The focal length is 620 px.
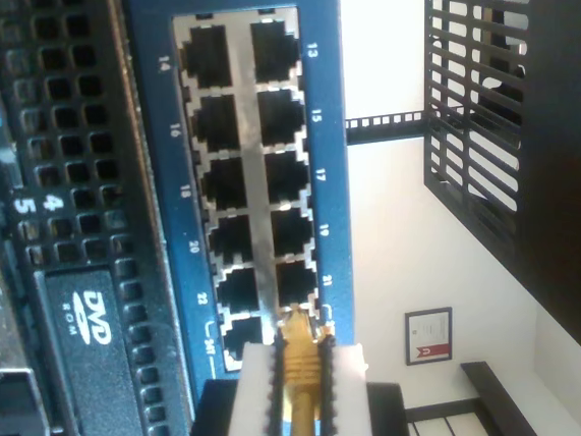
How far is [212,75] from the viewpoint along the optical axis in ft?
0.436

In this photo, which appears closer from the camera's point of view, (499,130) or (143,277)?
(143,277)

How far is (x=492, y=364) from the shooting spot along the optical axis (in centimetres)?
499.5

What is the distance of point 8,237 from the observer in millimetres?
131

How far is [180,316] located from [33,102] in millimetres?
61

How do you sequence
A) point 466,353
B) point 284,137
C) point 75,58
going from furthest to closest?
point 466,353
point 284,137
point 75,58

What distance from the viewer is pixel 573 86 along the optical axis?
1.071ft

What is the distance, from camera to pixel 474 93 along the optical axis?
466mm

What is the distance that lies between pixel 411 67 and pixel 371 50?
21.6cm

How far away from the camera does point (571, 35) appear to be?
32.3cm

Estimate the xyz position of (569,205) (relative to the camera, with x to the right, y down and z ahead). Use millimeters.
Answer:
(156, -7, 345)

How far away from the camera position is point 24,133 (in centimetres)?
12.2

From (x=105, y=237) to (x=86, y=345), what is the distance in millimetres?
26

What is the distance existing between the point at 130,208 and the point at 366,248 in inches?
169.77

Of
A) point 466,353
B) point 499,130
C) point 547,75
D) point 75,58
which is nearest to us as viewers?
point 75,58

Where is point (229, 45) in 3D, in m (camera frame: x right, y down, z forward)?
(-0.013, -0.036, 0.131)

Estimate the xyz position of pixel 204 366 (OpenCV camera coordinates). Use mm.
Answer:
(-22, 38, 160)

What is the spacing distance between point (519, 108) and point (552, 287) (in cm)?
11.4

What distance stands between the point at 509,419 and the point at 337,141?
186.55 inches

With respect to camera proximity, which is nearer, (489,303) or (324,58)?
(324,58)

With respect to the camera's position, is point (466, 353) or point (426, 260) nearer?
point (426, 260)

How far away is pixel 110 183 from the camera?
129 millimetres

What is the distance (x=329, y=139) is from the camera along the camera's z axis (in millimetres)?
142
